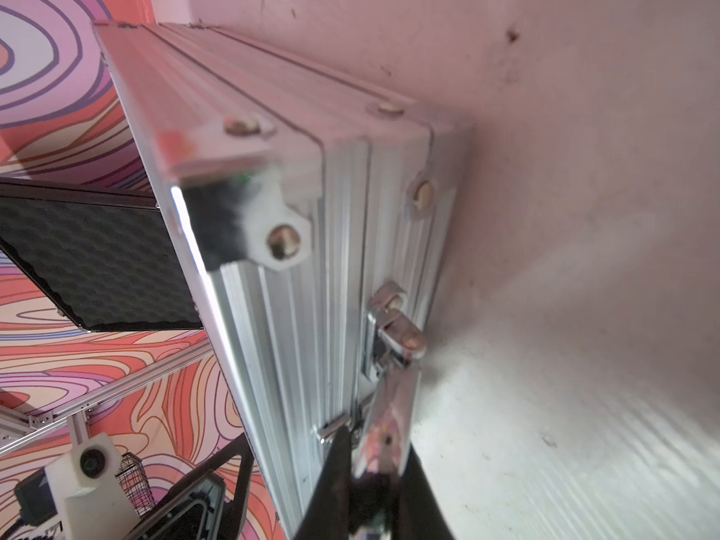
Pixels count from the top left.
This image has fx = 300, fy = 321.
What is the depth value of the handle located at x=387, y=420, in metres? 0.072
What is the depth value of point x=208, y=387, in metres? 0.895
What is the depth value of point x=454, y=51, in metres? 0.077
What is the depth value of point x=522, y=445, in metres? 0.102
